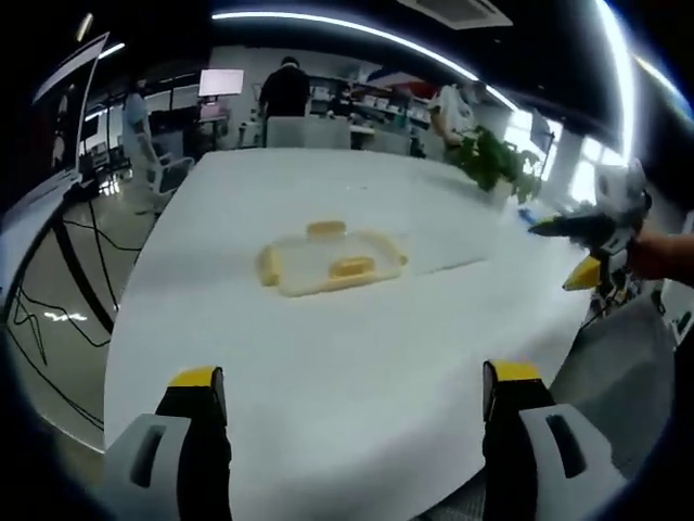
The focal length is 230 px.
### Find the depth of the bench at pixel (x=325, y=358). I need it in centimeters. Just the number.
20

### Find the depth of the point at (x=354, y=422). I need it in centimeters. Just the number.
15

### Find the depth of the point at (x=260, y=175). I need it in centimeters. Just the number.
59

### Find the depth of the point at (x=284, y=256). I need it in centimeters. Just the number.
31

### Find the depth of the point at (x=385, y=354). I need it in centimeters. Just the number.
21

